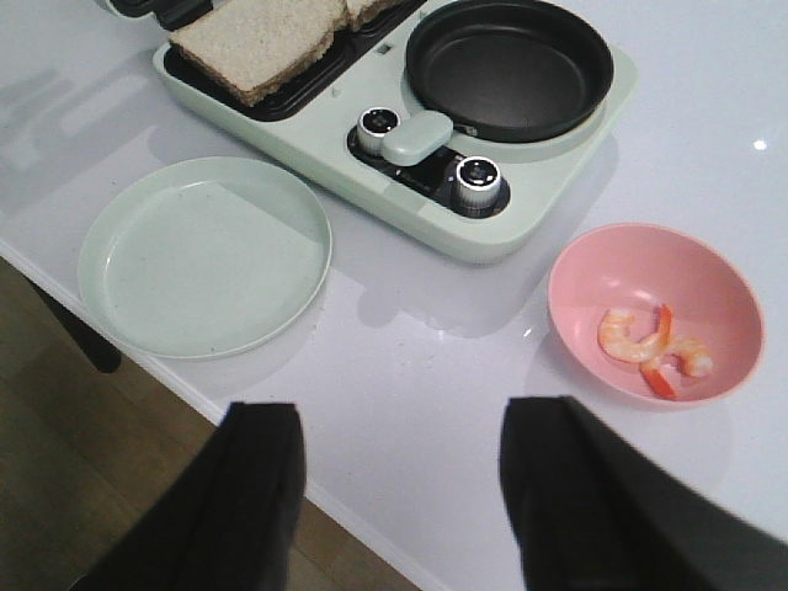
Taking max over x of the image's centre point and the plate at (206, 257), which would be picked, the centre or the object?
the centre
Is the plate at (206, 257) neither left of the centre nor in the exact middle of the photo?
no
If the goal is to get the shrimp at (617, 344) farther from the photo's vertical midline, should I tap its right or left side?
left
